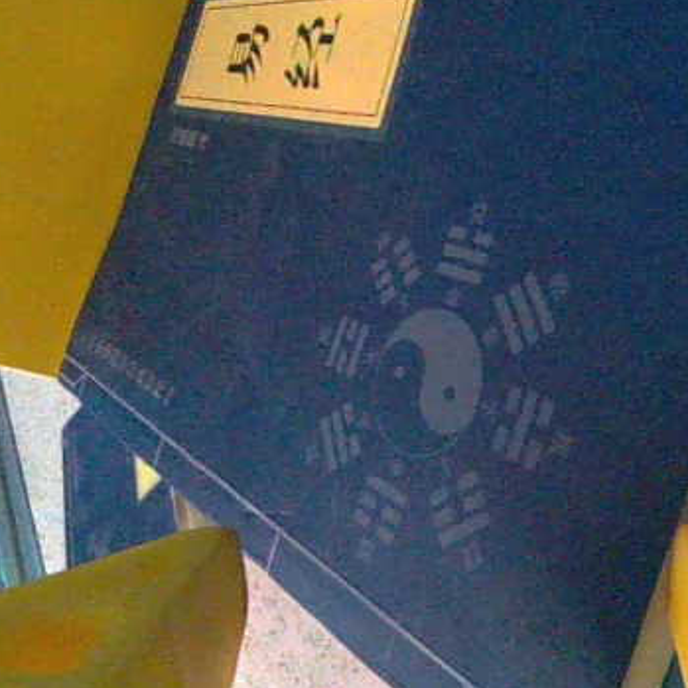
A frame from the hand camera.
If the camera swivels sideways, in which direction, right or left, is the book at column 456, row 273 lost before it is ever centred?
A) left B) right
A)

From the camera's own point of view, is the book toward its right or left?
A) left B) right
B)

